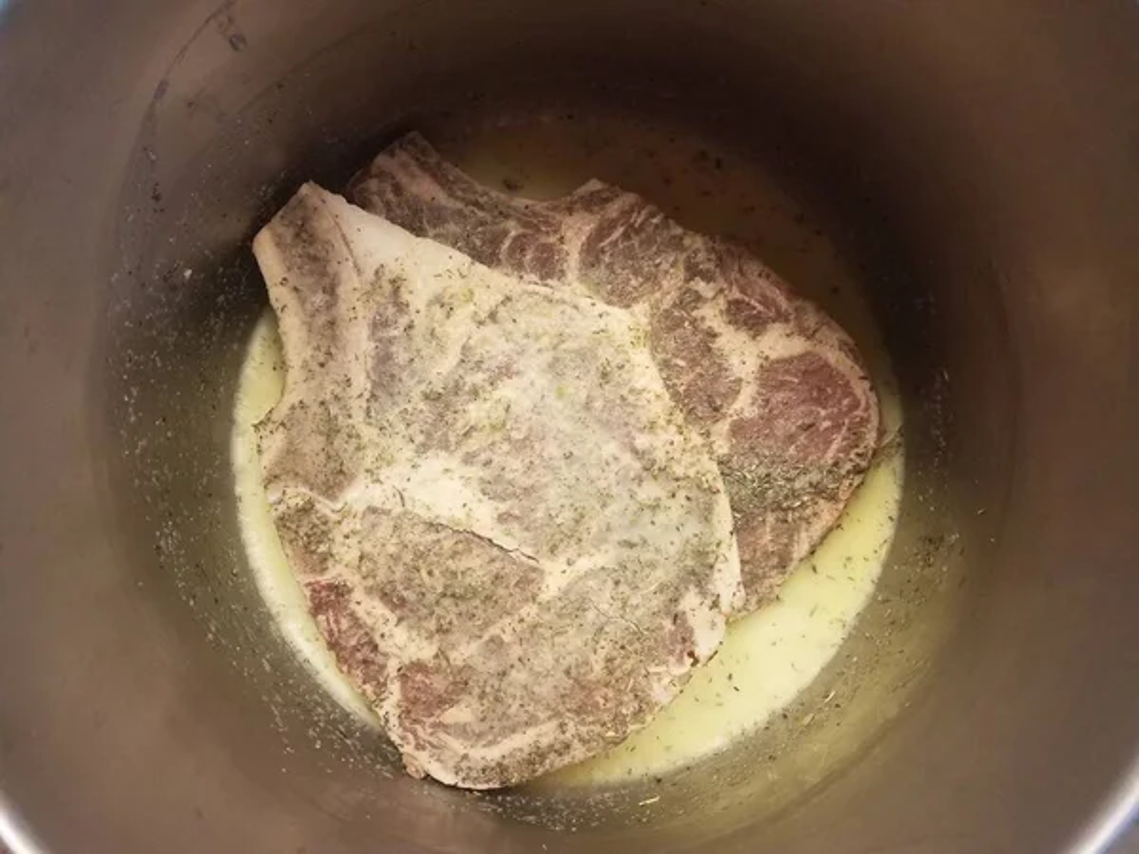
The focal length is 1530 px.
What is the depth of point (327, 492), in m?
0.54
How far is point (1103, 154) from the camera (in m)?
0.47
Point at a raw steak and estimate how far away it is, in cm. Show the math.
Location: (483, 498)
Opposite edges: (306, 190), (619, 737)
Size in pixels = √((619 - 306)² + (737 - 190)²) = 630 px
Actual size ≈ 22.0 cm
Distance from the camera = focal length · actual size / size in pixels = 1530 · 22.0 / 630 = 53.4 cm
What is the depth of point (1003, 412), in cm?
52.1
